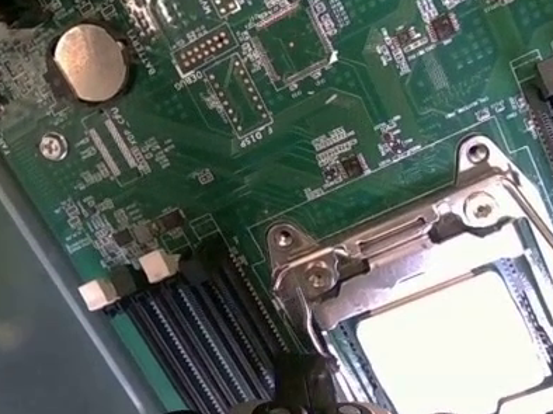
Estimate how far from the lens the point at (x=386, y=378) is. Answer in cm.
Approximately 16.0 cm.
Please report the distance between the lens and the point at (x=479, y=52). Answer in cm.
13.6 cm.
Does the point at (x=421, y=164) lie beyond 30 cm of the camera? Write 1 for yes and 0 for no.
0
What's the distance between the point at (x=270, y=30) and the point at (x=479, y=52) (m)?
0.052 m
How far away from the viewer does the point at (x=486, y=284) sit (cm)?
Close to 14.8 cm.
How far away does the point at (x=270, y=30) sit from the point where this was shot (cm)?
14.0 cm.
